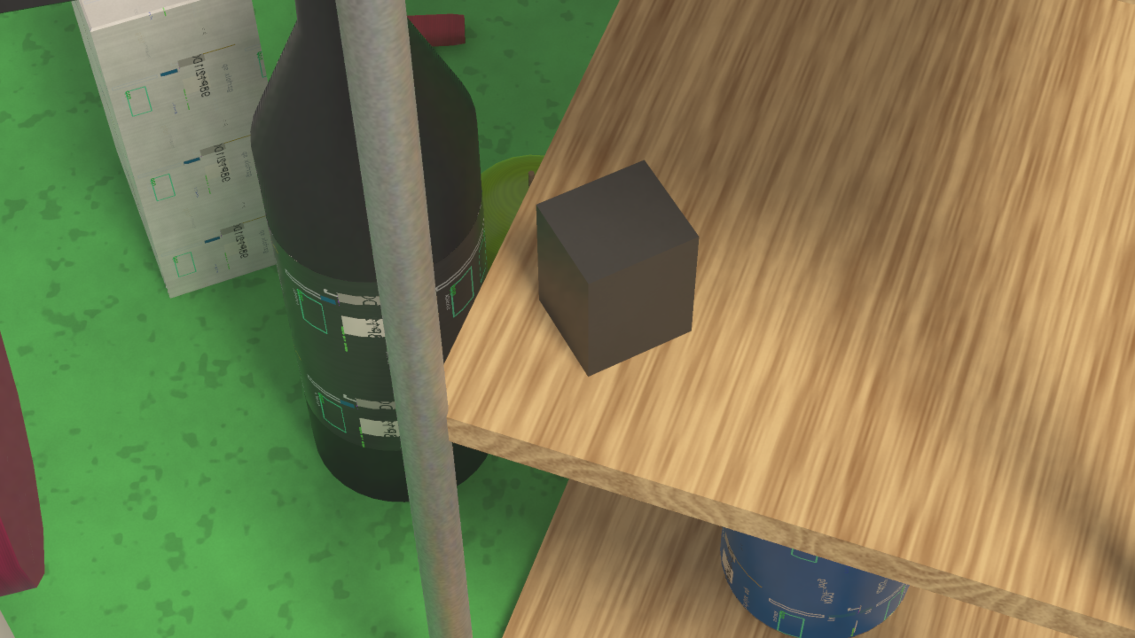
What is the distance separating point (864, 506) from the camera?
20.12 inches

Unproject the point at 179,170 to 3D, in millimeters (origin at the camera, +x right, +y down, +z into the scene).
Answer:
(-156, -60, 777)

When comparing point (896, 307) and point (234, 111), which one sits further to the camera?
point (234, 111)

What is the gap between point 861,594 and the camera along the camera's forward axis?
69.6cm

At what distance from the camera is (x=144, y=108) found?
74.2cm

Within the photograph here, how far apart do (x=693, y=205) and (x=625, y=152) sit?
28mm

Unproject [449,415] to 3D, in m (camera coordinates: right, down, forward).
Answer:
(-0.032, 0.026, 0.528)

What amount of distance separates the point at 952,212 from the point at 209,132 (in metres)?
0.326

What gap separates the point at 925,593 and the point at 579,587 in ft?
0.434

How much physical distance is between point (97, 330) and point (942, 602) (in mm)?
370

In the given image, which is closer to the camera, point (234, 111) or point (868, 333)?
point (868, 333)

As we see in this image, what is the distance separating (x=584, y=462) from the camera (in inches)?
20.51

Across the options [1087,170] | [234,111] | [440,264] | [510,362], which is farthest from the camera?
[234,111]

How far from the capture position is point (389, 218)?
0.449 m

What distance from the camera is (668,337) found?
540 mm

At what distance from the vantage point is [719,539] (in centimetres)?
75.4

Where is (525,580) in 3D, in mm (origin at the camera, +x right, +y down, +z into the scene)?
(-16, 103, 758)

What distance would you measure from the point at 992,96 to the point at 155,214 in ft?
1.179

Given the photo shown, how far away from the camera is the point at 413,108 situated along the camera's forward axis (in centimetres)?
42.5

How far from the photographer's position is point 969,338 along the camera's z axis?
0.542 m

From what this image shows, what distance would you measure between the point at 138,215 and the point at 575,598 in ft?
0.908

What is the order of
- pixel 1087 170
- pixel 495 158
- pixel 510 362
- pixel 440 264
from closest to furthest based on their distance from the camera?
pixel 510 362
pixel 1087 170
pixel 440 264
pixel 495 158
